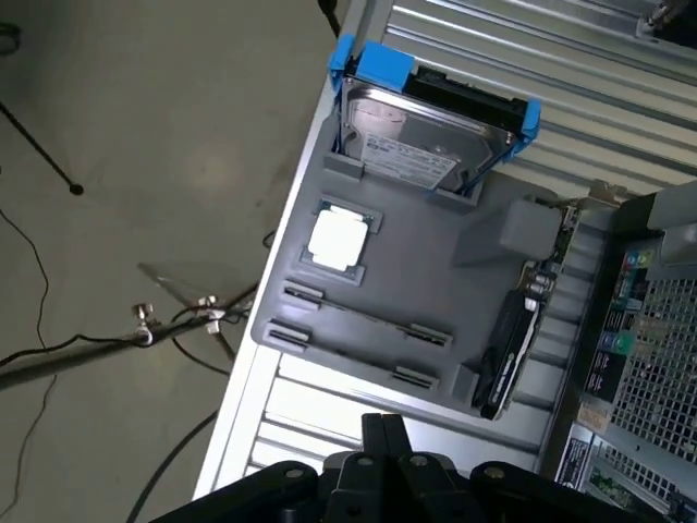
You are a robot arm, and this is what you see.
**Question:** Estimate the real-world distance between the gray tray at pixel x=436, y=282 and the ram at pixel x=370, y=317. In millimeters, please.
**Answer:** Approximately 66 mm

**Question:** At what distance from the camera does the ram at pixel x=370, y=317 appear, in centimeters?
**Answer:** Approximately 34.7 cm

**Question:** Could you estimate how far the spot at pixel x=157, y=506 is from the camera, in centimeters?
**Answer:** Approximately 117.3 cm

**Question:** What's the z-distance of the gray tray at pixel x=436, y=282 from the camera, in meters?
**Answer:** Approximately 0.366 m

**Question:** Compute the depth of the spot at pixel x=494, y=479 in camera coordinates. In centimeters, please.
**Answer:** Approximately 9.9 cm

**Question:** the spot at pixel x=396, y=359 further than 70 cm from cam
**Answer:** No

